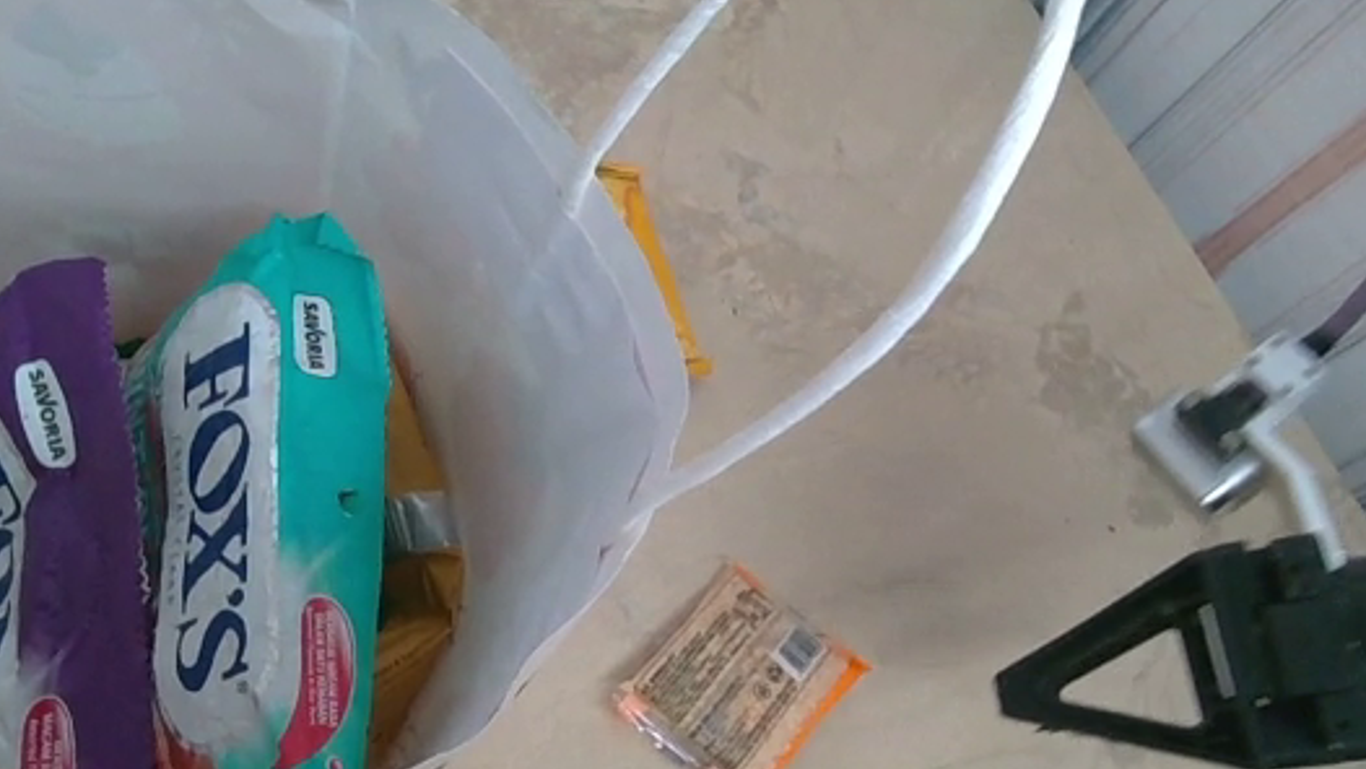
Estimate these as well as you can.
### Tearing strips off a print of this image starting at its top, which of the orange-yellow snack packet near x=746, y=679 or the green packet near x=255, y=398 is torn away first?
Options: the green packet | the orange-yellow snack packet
the green packet

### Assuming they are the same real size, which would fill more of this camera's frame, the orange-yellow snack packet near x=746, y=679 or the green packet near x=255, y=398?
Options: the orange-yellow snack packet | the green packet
the green packet

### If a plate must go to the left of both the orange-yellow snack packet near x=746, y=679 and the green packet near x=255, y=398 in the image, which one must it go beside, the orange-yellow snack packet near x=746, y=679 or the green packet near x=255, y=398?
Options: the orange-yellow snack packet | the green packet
the green packet

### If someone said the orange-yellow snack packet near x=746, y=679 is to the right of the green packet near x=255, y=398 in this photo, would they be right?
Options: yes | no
yes

